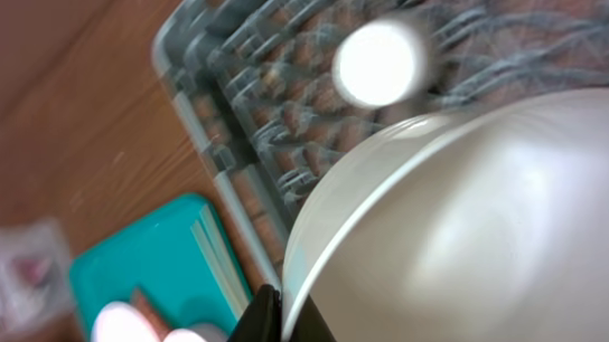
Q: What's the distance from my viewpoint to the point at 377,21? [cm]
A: approx. 25.6 cm
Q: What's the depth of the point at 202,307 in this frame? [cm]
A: approx. 52.9 cm
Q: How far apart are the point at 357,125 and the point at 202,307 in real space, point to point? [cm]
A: approx. 35.6 cm
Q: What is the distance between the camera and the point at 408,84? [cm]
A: approx. 25.9 cm
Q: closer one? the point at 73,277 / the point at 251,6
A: the point at 251,6
